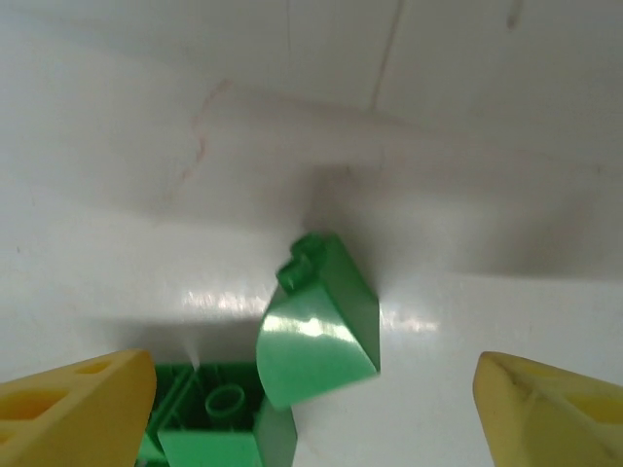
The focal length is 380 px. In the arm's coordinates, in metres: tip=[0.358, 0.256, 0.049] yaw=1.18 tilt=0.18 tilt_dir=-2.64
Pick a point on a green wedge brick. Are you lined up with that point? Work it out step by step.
Green wedge brick: at (318, 329)
Spot straight below the gripper: (315, 368)
Offset right in the image ≈ 0.001 m
Offset up in the image ≈ 0.011 m
Image right, in the arm's axes = (cos(yaw), sin(yaw)) = (cos(1.18), sin(1.18)) = (0.381, 0.925)
Image up, in the arm's axes = (-sin(yaw), cos(yaw)) = (-0.925, 0.381)
Move = offset right × image right + offset up × image up = 0.001 × (0.381, 0.925) + 0.011 × (-0.925, 0.381) = (-0.010, 0.005) m
Goal = tip + move = (0.358, 0.256) + (-0.010, 0.005) = (0.348, 0.261) m
Distance to move = √((-0.010)² + 0.005²) = 0.011 m
Lined up (within 0.02 m)? 0.011 < 0.02, so yes
